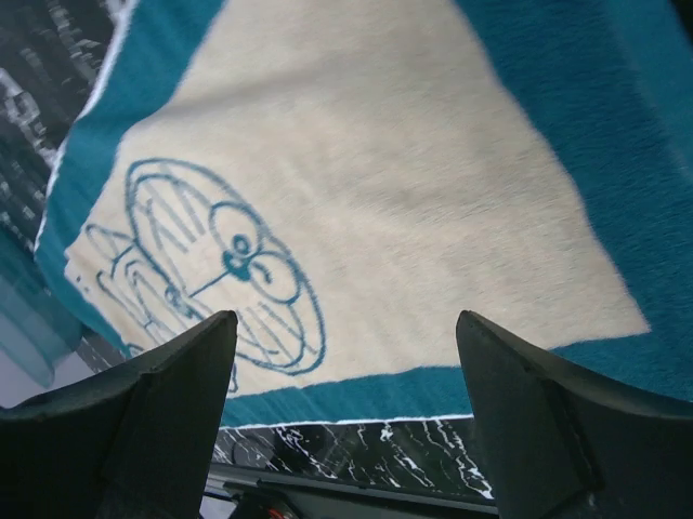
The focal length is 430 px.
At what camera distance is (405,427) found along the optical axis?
0.36m

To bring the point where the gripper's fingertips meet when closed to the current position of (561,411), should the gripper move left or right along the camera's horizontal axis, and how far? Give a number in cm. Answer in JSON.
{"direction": "right", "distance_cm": 4.0}

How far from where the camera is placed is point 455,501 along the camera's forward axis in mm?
387

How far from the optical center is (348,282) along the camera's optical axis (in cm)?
28.9

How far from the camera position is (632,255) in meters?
0.18

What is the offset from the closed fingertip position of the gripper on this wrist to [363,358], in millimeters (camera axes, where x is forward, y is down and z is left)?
(182, 54, -11)

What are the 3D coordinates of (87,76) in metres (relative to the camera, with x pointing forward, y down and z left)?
(0.311, -0.140, 0.196)

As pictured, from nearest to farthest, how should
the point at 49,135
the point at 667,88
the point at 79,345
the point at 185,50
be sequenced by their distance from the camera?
the point at 667,88
the point at 185,50
the point at 49,135
the point at 79,345

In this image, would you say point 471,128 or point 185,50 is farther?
point 185,50

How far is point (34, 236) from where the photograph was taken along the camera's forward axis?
561 millimetres

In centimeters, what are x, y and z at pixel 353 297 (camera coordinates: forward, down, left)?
(29.5, 2.3, -0.2)

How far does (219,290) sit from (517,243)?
264 mm

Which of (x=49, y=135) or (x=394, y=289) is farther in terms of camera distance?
(x=49, y=135)

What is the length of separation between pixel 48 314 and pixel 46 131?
1.373 ft

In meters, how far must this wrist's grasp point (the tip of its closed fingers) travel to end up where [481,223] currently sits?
0.10

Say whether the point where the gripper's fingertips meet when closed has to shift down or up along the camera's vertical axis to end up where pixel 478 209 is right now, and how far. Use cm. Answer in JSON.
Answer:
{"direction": "up", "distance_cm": 4.7}

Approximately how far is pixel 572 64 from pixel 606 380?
12.6cm

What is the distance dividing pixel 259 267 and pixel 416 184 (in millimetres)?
158

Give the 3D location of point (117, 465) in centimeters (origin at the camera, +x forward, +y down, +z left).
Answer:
(7.3, 3.5, 4.0)

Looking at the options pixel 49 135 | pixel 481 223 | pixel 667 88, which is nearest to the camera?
pixel 667 88

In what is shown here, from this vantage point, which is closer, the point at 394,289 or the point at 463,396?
the point at 394,289

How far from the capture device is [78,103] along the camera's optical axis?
33.7cm

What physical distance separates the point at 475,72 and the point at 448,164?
4.4cm

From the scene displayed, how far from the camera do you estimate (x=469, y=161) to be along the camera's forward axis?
0.654ft

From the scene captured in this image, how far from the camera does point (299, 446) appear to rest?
0.50 meters

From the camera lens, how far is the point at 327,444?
1.502 feet

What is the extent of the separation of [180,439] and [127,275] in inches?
16.60
